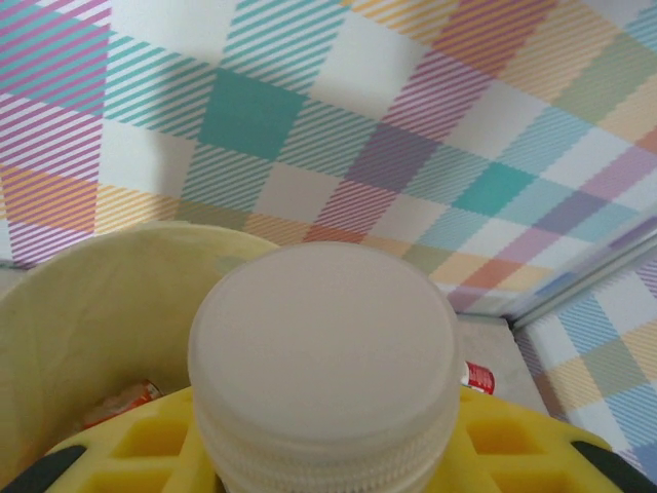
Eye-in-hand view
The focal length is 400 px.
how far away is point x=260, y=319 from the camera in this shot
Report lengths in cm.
6.2cm
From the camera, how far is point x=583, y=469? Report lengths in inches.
2.2in
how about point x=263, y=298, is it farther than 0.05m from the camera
yes
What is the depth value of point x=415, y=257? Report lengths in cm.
66.1cm
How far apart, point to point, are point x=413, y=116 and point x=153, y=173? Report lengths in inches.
11.4in
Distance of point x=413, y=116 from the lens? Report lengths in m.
0.435m
